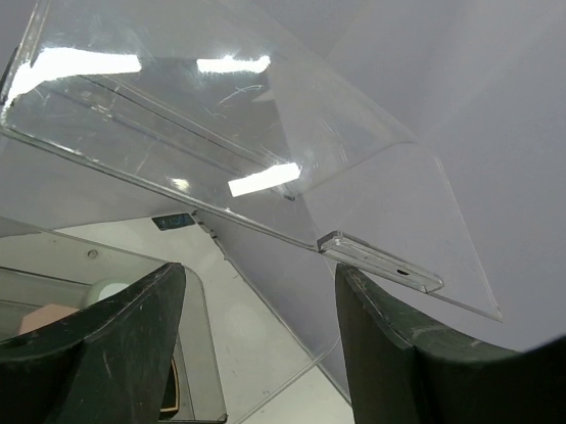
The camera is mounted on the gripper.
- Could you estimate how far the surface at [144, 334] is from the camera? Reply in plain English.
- 10.6 centimetres, roughly.
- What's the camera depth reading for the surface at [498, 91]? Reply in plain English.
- Somewhere near 63.6 centimetres.
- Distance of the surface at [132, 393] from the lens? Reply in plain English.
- 9.6 centimetres, roughly.
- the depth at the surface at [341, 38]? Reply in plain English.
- Around 74.4 centimetres.
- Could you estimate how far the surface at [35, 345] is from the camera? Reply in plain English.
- It's 7.0 centimetres away.
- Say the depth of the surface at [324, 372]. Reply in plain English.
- Roughly 77.2 centimetres from the viewpoint.
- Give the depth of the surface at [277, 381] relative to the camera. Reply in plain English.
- 66.3 centimetres from the camera.
